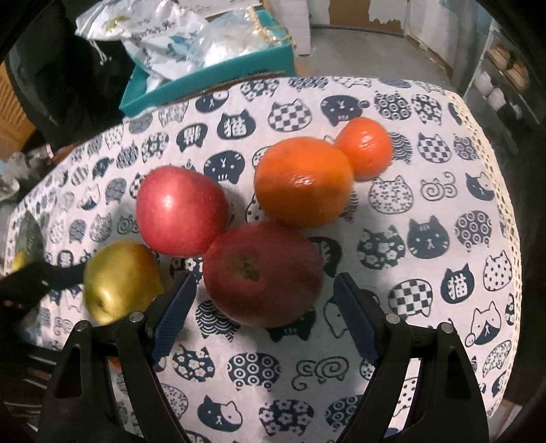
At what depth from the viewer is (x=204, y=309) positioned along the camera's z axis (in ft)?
0.511

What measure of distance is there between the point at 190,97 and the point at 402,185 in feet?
1.193

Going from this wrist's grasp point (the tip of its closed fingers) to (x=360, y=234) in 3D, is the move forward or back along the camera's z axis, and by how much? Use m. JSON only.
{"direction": "forward", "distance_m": 0.022}

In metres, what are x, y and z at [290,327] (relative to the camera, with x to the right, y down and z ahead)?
(0.020, 0.078, 0.139)

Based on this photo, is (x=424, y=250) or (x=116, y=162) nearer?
(x=424, y=250)

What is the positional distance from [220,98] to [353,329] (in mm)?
229

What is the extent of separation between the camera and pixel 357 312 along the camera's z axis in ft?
0.262

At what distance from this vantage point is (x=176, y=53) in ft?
0.986

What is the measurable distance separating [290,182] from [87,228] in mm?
254

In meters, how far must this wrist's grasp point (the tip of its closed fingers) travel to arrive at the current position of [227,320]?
0.055

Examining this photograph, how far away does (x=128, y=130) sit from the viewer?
216 mm

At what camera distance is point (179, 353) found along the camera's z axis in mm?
144

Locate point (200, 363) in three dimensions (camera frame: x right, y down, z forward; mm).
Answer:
(-52, 117, 138)

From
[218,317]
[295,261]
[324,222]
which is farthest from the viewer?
[218,317]

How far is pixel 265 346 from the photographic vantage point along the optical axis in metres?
0.137

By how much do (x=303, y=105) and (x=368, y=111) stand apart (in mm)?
63

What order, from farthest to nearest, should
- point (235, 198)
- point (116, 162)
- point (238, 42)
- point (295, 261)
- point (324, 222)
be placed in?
point (238, 42) → point (116, 162) → point (235, 198) → point (324, 222) → point (295, 261)

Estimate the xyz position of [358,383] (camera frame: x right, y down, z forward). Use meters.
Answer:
(0.071, 0.122, 0.110)

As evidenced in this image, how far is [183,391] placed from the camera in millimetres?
126

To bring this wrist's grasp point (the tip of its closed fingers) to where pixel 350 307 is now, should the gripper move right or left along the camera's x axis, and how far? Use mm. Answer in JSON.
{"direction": "right", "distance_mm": 40}

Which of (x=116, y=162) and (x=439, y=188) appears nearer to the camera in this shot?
(x=439, y=188)

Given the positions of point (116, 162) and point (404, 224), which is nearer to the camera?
point (404, 224)

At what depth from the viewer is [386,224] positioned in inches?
5.81

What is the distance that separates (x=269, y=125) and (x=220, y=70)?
20.9 centimetres

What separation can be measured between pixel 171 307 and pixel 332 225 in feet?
0.416

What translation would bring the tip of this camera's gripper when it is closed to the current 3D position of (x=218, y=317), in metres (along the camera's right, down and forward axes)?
(-0.037, 0.040, 0.022)

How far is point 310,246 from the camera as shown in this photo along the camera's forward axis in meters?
0.116
